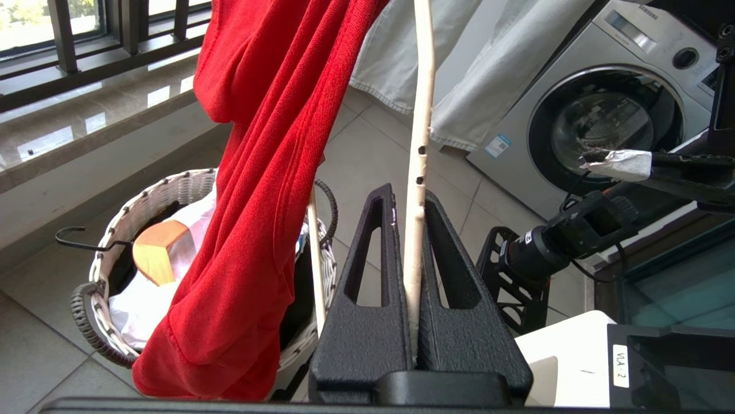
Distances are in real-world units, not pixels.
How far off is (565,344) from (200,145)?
107.5 centimetres

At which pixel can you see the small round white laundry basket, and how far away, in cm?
(143, 198), 62.3 cm

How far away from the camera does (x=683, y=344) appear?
12.49 inches

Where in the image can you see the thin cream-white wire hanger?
[418,150]

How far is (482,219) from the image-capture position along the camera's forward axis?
1567 millimetres

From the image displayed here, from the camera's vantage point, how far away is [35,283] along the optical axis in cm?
78.8

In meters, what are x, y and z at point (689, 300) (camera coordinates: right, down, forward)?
(1.291, 0.349, 1.486)

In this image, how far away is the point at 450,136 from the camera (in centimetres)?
94.5

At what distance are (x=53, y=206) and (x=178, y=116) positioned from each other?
0.344 metres

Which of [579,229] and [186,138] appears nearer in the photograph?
[579,229]

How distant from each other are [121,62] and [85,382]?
674 mm

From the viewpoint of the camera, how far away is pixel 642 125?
4.636 ft

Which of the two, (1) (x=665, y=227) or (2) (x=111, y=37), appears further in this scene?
(1) (x=665, y=227)

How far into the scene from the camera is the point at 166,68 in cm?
93.7

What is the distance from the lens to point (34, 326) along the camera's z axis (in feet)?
2.451

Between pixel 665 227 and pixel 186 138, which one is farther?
pixel 665 227

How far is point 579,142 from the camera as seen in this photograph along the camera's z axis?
5.120ft

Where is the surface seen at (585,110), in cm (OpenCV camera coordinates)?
(85.3, -40.9, 145.5)

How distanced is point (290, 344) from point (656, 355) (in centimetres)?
48.5
